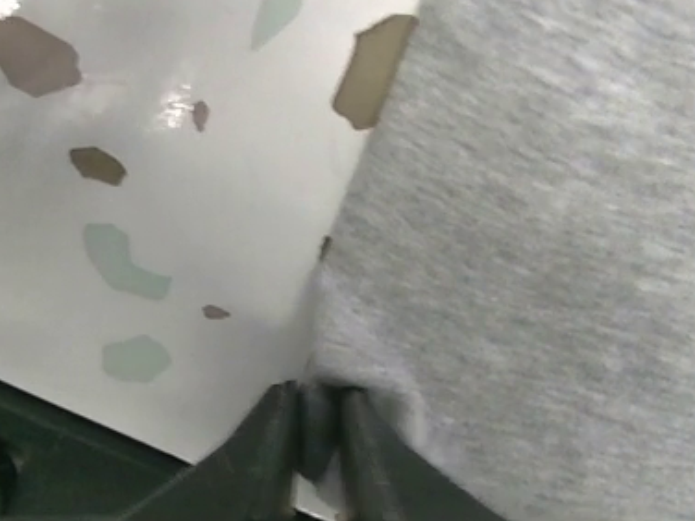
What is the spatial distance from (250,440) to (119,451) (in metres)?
0.06

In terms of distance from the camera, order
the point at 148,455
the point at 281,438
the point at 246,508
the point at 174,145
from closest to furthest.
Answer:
the point at 246,508
the point at 281,438
the point at 174,145
the point at 148,455

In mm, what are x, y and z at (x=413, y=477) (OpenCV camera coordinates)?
(8, 28, 93)

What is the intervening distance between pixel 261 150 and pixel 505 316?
0.188 feet

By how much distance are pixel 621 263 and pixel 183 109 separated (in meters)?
0.09

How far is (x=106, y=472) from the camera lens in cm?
15.2

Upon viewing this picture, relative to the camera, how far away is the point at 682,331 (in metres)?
0.15

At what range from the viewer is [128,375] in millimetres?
147

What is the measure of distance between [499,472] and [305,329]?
5.3 centimetres

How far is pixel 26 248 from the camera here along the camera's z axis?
0.452 feet

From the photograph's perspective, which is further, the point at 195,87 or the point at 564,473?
the point at 564,473

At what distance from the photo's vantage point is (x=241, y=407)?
0.492 feet

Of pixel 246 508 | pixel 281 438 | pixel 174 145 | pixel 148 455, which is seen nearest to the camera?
pixel 246 508

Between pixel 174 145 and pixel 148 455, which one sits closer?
pixel 174 145

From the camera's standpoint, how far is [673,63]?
5.12 inches

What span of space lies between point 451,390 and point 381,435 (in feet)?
0.14

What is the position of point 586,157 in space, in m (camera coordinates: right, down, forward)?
(0.043, -0.018, 0.135)

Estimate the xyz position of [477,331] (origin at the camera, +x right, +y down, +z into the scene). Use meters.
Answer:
(0.026, 0.014, 0.146)

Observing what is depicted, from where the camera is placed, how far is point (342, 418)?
140 millimetres

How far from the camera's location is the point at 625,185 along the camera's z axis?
137mm

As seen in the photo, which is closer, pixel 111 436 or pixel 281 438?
pixel 281 438

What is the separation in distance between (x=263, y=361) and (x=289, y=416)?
0.075ft

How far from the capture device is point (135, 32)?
0.414ft
